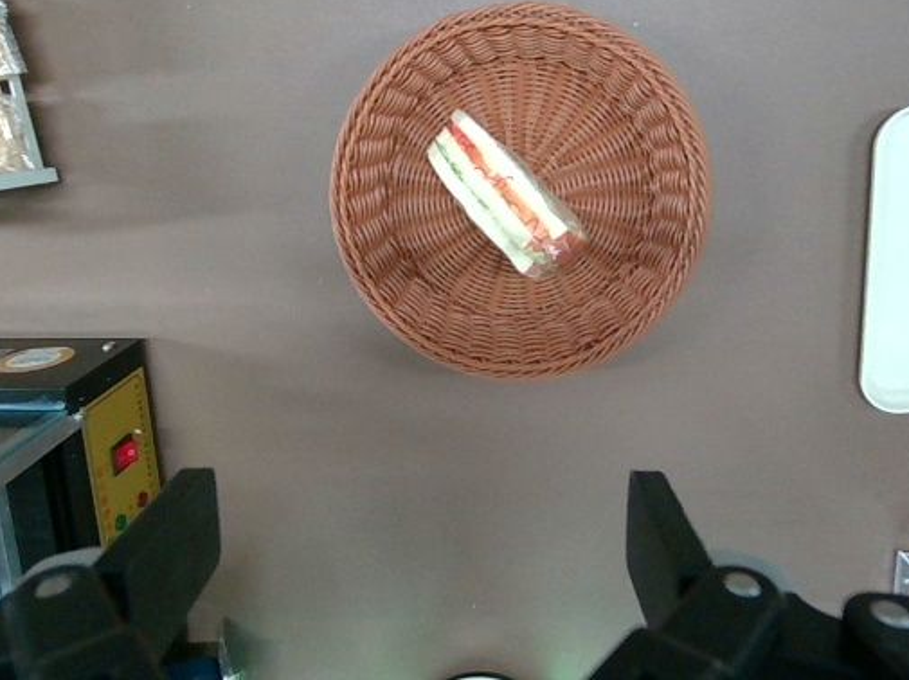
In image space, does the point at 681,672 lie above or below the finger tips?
below
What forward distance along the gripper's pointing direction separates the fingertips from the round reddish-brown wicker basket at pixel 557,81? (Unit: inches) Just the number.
16.6
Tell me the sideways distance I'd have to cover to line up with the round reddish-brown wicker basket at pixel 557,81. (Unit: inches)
right 3.0
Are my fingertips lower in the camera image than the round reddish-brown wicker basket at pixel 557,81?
yes
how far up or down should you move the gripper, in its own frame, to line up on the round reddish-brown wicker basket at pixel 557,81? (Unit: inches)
up 4.9
